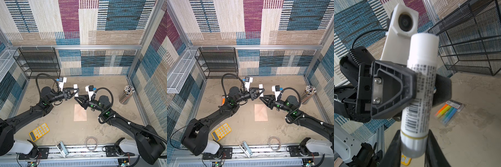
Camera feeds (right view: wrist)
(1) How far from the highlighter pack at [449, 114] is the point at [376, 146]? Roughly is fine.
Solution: 463 millimetres
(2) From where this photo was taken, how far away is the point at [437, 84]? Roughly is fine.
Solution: 80 millimetres
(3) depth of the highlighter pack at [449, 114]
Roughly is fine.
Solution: 466 millimetres
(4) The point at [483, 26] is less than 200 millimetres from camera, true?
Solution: no
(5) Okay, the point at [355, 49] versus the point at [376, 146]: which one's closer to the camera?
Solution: the point at [355, 49]
